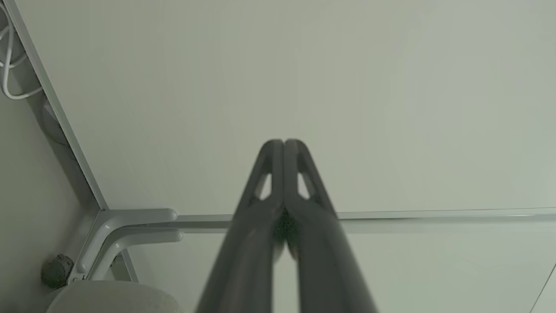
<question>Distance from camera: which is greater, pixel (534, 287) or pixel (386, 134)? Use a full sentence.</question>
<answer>Checking pixel (534, 287) against pixel (386, 134), the farther from the camera turns out to be pixel (534, 287).</answer>
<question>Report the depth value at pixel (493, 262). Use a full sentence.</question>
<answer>In camera coordinates, pixel (493, 262) has a depth of 98.3 cm.</answer>
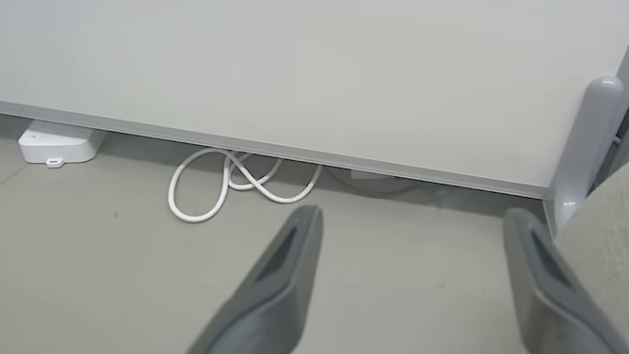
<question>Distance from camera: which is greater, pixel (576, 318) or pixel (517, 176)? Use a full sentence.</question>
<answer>Checking pixel (576, 318) against pixel (517, 176), the farther from the camera turns out to be pixel (517, 176).</answer>
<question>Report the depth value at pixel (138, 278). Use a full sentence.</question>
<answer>In camera coordinates, pixel (138, 278) has a depth of 57.2 cm.</answer>
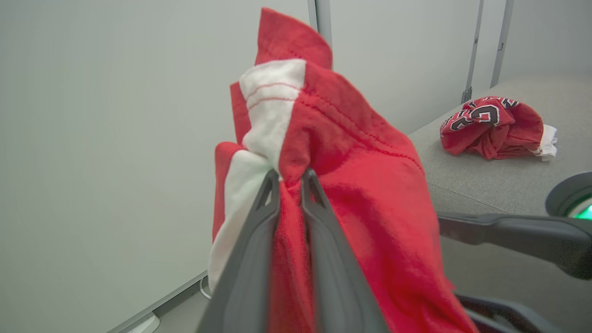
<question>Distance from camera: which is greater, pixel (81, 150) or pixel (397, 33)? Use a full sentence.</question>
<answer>Checking pixel (81, 150) against pixel (397, 33), the farther from the camera turns out to be pixel (397, 33).</answer>
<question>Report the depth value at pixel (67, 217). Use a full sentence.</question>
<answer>In camera coordinates, pixel (67, 217) has a depth of 43.6 cm.</answer>
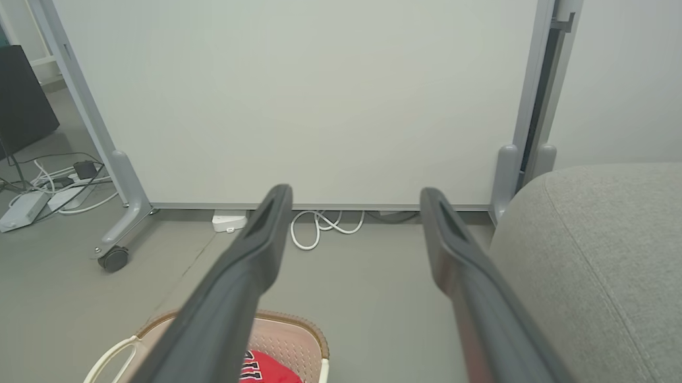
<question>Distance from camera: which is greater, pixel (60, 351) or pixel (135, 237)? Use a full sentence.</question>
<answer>Checking pixel (60, 351) against pixel (135, 237), the farther from the camera turns out to be pixel (135, 237).</answer>
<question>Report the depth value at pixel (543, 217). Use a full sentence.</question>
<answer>In camera coordinates, pixel (543, 217) has a depth of 36.0 cm.</answer>
